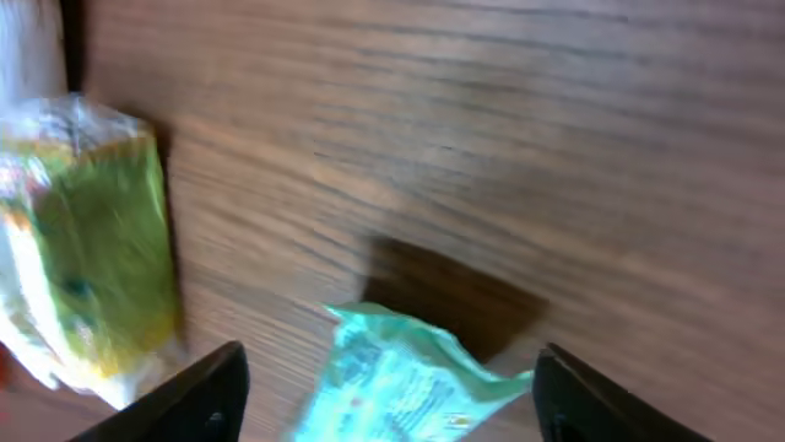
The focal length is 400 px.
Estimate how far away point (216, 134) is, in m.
0.179
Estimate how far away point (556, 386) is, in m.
0.082
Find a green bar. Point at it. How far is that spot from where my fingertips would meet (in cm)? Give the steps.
Where the fingertips would meet: pixel (388, 365), depth ≈ 9.5 cm
Green bar: pixel (93, 246), depth ≈ 16.0 cm
Ahead = object depth − fingertip depth = 16.0 − 9.5 = 6.5 cm
Right of the fingertips ≈ -11.9 cm
Down from the fingertips ≈ -2.4 cm
Distance = √(ahead² + right² + down²) = √(6.5² + (-11.9)² + (-2.4)²) = 13.8 cm
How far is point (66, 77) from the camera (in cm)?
19.0
